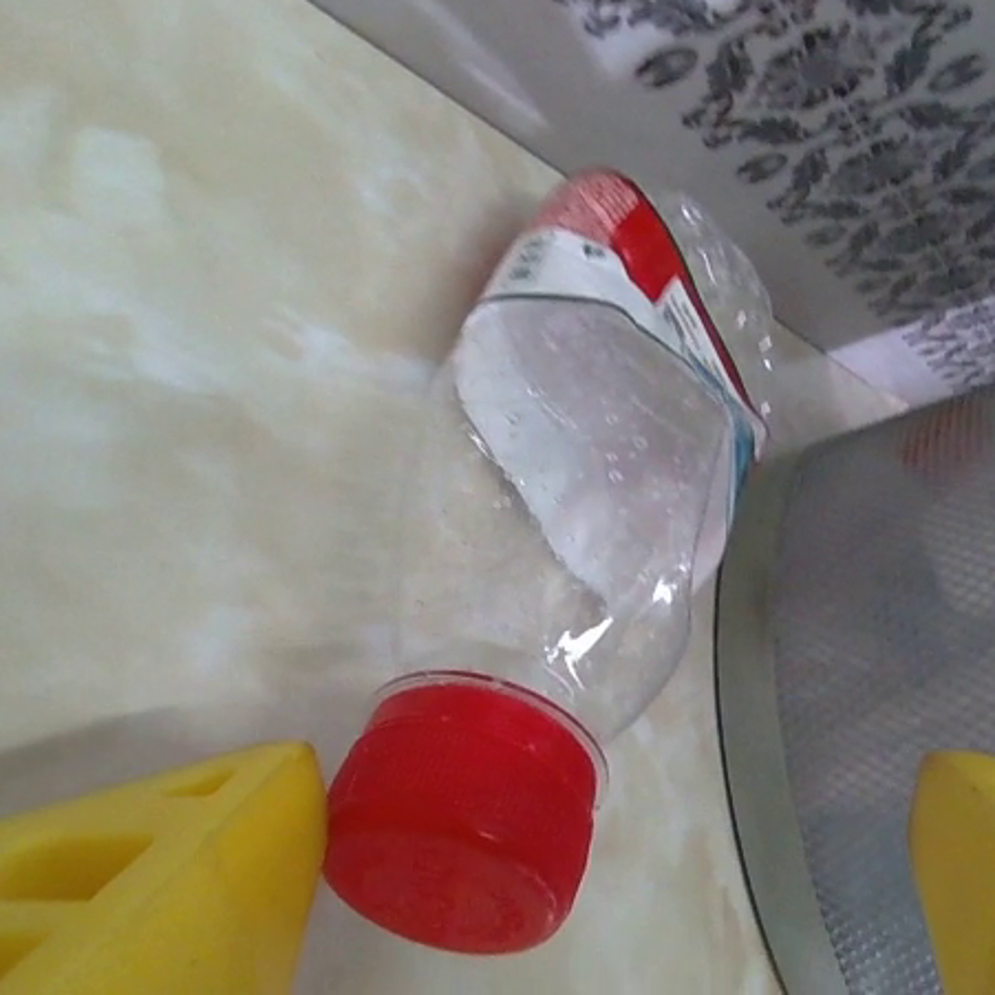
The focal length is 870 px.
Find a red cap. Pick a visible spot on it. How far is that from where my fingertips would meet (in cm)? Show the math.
Where the fingertips would meet: pixel (619, 789), depth ≈ 9.4 cm
Red cap: pixel (462, 797), depth ≈ 9.5 cm
Ahead = object depth − fingertip depth = 9.5 − 9.4 = 0.1 cm
Right of the fingertips ≈ -1.7 cm
Down from the fingertips ≈ 0.1 cm
Straight-line distance = √(ahead² + right² + down²) = √(0.1² + (-1.7)² + 0.1²) = 1.7 cm
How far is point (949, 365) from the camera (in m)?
0.478
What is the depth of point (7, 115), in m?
0.108
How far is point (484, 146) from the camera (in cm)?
20.1
